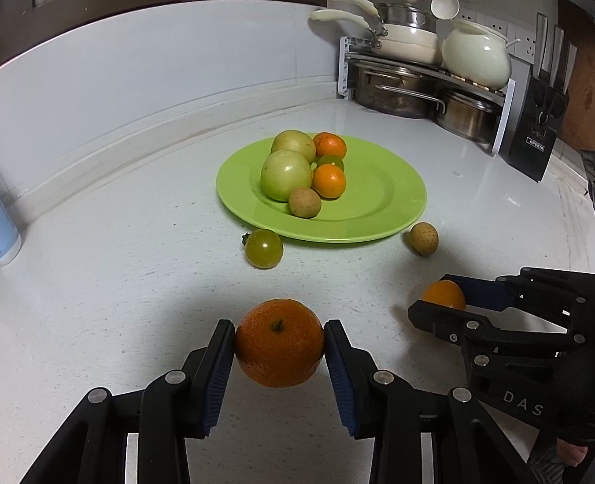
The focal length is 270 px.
Question: Is pixel (249, 400) or is pixel (370, 161) the farther one from the camera?
Answer: Pixel (370, 161)

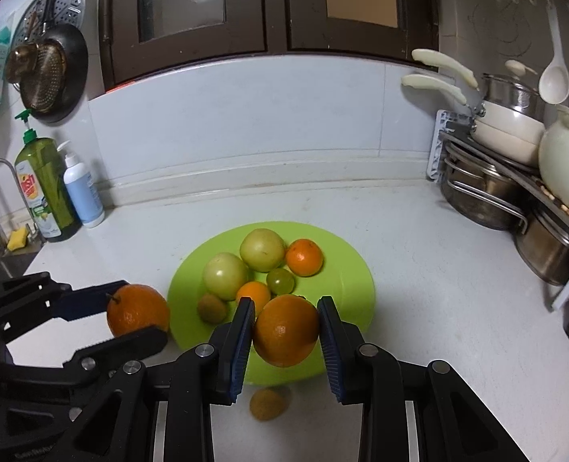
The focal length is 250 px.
Question: Is the smooth orange located at (286, 331) or is pixel (320, 254) the farther one from the camera?
Answer: Pixel (320, 254)

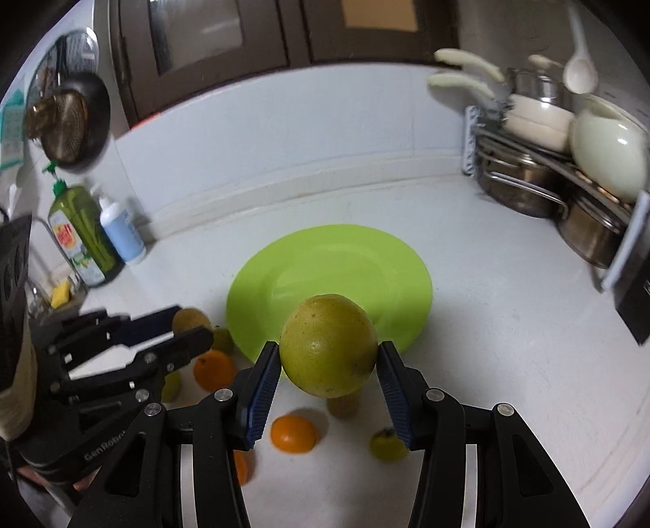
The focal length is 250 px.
Question: Is the small green tomato located at (386, 445) or is the white-blue bottle located at (122, 232) the farther one from the camera?
Answer: The white-blue bottle

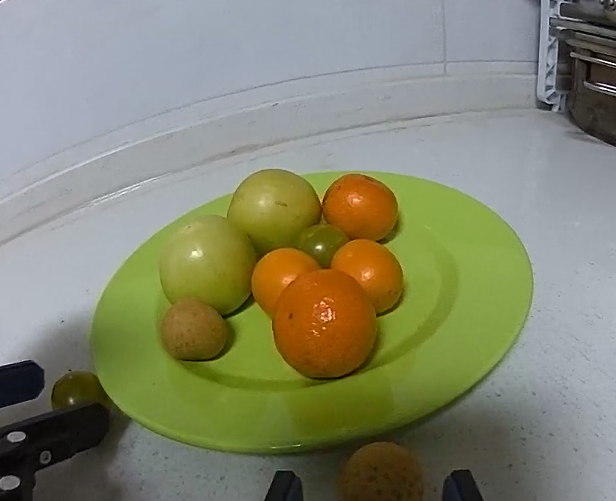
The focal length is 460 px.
Question: Is the small tan round fruit located at (193, 329) or is the small rough-skinned orange fruit located at (382, 487) the farther one from the camera?
Answer: The small tan round fruit

